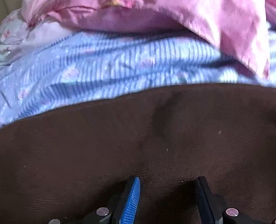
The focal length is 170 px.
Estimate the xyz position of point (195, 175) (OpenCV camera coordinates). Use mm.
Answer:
(43, 48, 114)

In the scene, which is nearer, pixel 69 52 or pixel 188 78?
pixel 188 78

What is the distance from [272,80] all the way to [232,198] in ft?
0.65

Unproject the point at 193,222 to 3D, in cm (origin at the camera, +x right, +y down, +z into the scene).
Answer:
(3.6, 7.5, 9.1)

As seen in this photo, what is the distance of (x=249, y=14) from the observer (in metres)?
0.19

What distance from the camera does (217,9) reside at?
20.1cm

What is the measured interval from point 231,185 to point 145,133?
8.4 centimetres

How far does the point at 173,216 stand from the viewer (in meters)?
0.10

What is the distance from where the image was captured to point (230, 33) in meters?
0.20

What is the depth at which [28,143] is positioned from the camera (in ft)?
0.46

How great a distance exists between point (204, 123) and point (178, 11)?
16.7 cm

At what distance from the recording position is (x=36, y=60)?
0.905ft

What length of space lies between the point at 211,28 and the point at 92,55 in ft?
0.59

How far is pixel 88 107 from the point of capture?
165mm

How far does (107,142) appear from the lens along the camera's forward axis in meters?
0.14

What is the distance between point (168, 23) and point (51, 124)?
21.0 centimetres

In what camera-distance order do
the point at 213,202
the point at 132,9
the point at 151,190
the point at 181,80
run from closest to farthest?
the point at 213,202 < the point at 151,190 < the point at 181,80 < the point at 132,9

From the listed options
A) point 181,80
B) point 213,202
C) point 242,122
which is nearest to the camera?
point 213,202

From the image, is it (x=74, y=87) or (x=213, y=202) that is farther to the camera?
(x=74, y=87)

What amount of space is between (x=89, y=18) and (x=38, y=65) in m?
0.12

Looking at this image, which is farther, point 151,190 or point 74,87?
point 74,87

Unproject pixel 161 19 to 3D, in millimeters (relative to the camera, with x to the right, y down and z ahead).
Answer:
(28, -142, 226)

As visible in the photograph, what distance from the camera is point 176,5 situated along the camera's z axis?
0.20 m
